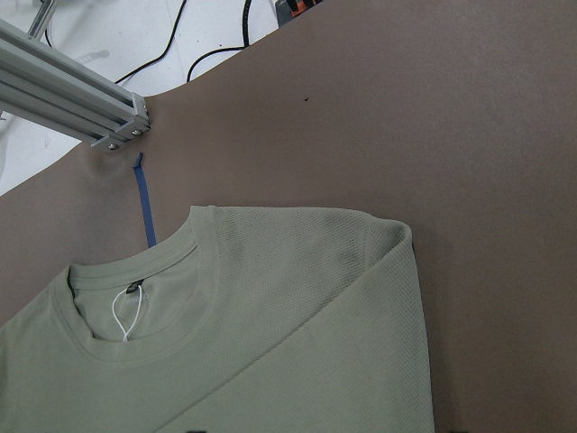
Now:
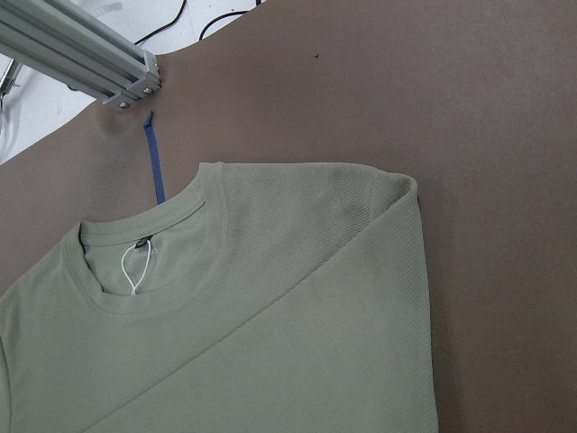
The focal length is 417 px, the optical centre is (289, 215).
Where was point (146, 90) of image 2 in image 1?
[135, 132]
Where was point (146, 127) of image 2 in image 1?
[135, 169]
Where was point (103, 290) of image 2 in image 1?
[93, 336]
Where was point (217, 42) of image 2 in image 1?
[206, 85]
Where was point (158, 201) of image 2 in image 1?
[149, 244]
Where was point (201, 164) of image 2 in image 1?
[192, 207]
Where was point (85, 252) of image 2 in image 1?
[74, 296]
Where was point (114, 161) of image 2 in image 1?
[104, 202]
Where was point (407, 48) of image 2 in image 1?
[397, 92]
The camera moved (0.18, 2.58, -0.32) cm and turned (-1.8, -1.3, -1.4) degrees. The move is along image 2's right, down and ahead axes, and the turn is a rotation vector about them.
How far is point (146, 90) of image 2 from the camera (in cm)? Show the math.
In image 1: (135, 132)
Lens distortion: small
Corrected for the turn = (135, 132) rotated by (1.8, 1.3, 1.4) degrees = (147, 115)
Disparity in y = 115 - 90 = 25 px
Pixels from centre = 115 - 215 = -100 px
Depth = (focal length * move down - pixels from centre * move ahead) / disparity = (417 * 2.58 - (-100) * (-0.32)) / 25 = (1075.86 - 32) / 25 = 1043.86 / 25 = 41.8 cm
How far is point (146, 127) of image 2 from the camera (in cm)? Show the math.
In image 1: (135, 169)
Lens distortion: small
Corrected for the turn = (135, 169) rotated by (1.8, 1.3, 1.4) degrees = (146, 152)
Disparity in y = 152 - 127 = 25 px
Pixels from centre = 152 - 215 = -63 px
Depth = (focal length * move down - pixels from centre * move ahead) / disparity = (417 * 2.58 - (-63) * (-0.32)) / 25 = (1075.86 - 20.16) / 25 = 1055.7 / 25 = 42.2 cm
